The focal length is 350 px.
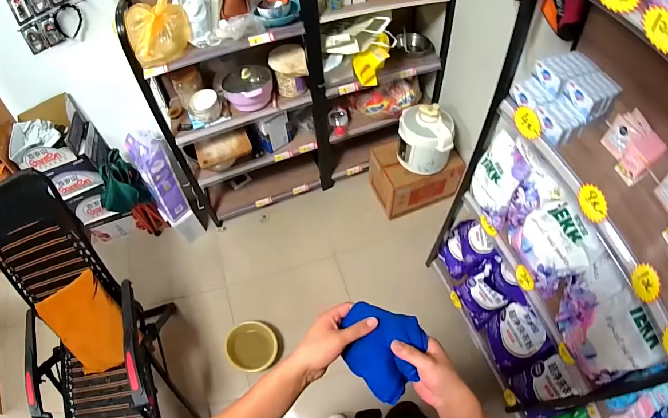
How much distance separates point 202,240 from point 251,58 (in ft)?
3.575

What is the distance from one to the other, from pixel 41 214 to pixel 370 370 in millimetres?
1223

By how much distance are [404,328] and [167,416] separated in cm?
114.6

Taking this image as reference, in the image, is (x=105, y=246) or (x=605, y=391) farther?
(x=105, y=246)

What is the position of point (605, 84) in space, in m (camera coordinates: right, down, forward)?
(0.758, -0.309, 0.707)

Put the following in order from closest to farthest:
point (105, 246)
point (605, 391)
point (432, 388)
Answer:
point (432, 388), point (605, 391), point (105, 246)

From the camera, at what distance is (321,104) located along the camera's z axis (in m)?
1.559

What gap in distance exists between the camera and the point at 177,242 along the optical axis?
6.365 feet

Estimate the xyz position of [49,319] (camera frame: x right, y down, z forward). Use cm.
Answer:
(-118.6, 52.6, 107.1)

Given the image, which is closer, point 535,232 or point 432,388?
point 432,388

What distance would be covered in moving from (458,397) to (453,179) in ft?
5.234

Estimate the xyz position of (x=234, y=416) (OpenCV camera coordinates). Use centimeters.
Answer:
(-13.0, 28.7, 40.2)

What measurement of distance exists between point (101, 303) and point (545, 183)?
157.7 cm

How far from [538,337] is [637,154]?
36.31 inches

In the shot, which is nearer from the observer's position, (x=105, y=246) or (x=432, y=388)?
(x=432, y=388)

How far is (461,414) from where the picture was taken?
427 mm

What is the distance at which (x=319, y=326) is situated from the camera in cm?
49.5

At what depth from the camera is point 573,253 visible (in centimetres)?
86.2

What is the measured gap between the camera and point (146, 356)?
1152mm

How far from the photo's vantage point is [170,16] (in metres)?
0.977

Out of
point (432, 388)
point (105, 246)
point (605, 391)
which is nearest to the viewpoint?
point (432, 388)

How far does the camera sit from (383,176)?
1.861m

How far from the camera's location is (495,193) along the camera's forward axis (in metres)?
1.039
